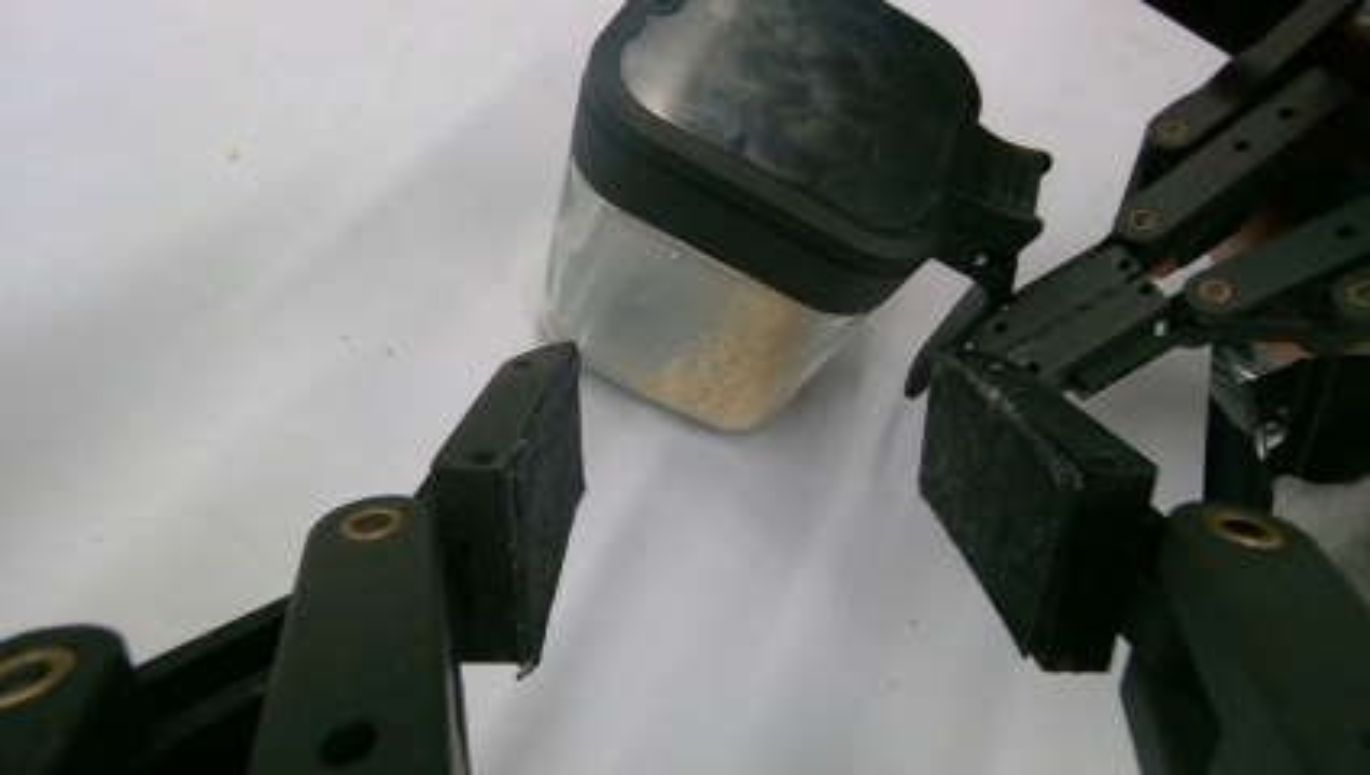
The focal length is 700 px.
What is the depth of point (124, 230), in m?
0.175
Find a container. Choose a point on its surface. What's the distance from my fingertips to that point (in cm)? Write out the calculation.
Where the fingertips would meet: at (747, 400), depth ≈ 11.2 cm
Container: at (786, 169), depth ≈ 12.7 cm
Forward = object depth - fingertip depth = 12.7 - 11.2 = 1.5 cm
Right of the fingertips ≈ 0.9 cm
Down from the fingertips ≈ -4.2 cm
Straight-line distance = √(forward² + right² + down²) = √(1.5² + 0.9² + (-4.2)²) = 4.5 cm
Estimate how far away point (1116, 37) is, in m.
0.359
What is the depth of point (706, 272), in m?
0.143
